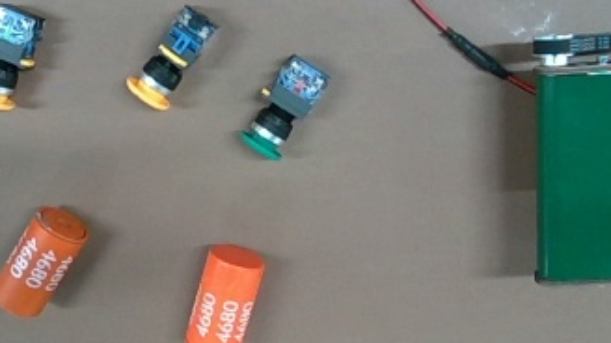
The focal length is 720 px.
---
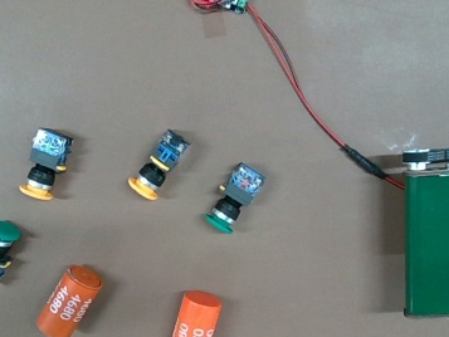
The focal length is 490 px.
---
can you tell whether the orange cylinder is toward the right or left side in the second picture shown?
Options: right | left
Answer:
left
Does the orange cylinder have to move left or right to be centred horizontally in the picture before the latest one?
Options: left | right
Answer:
right
